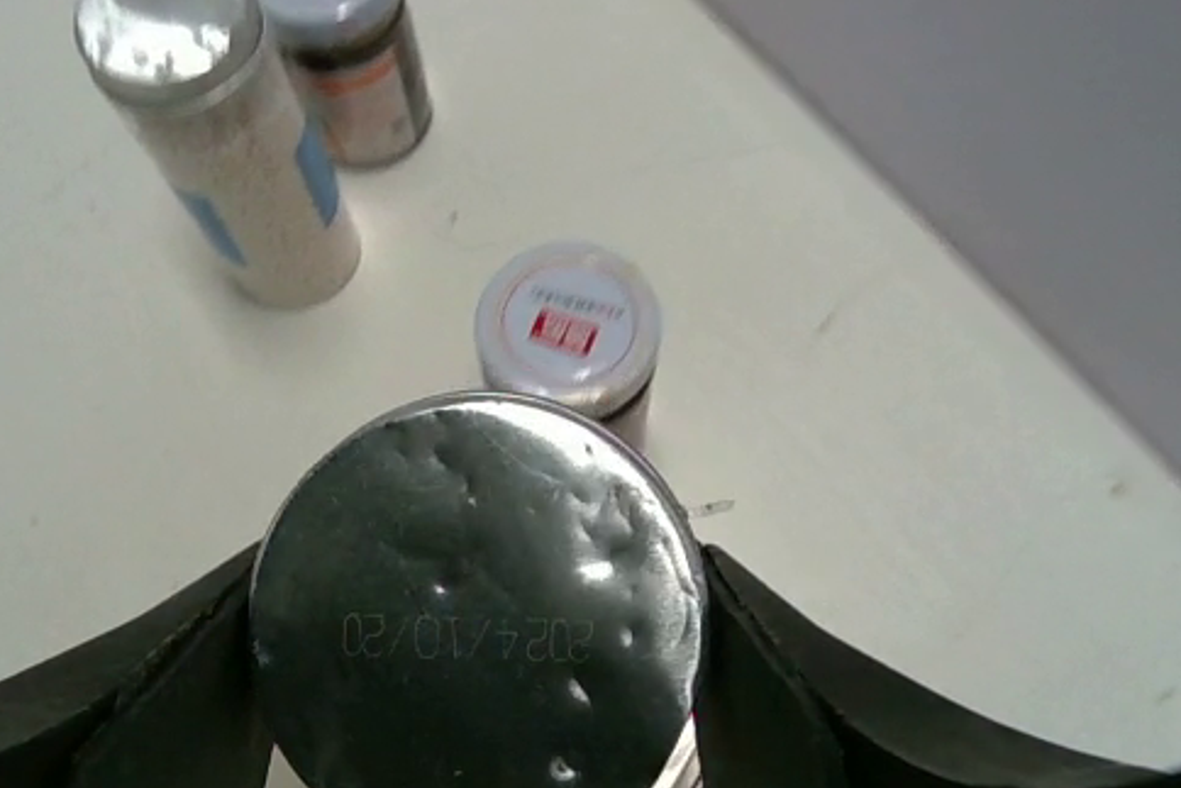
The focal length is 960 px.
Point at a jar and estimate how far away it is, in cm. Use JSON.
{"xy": [176, 42], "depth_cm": 29.3}
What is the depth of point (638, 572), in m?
0.12
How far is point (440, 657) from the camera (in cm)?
11.4
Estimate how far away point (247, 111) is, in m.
0.32
